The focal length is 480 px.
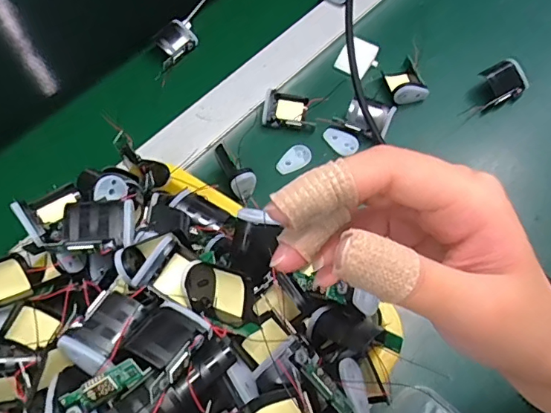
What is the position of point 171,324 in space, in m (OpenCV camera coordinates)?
(-0.058, 0.066, 0.267)

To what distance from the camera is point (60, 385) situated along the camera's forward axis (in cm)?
25.8

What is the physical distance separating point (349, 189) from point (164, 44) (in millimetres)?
412

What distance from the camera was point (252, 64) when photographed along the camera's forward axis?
50.6 centimetres

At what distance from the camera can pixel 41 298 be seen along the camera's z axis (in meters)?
0.319

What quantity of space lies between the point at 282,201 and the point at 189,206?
21.5 centimetres

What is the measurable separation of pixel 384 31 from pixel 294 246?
411mm

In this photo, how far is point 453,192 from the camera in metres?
0.159

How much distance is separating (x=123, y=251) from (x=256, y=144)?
190 millimetres

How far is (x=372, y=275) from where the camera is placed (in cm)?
14.9

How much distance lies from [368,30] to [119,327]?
40.3 cm

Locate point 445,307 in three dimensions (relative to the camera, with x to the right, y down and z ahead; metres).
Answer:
(0.055, 0.033, 0.154)

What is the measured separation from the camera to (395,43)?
49.9 centimetres

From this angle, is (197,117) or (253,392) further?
(197,117)

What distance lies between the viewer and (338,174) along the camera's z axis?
15.6cm

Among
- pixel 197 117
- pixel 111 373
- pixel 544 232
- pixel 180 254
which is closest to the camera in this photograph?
pixel 111 373

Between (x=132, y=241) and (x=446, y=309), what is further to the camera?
(x=132, y=241)

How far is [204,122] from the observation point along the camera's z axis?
0.471 meters

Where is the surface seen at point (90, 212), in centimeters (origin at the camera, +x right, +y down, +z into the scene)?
(-11.8, 0.4, 30.6)

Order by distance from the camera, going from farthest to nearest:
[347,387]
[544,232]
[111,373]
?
[544,232], [347,387], [111,373]

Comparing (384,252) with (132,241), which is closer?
(384,252)

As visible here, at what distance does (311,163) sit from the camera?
1.472ft
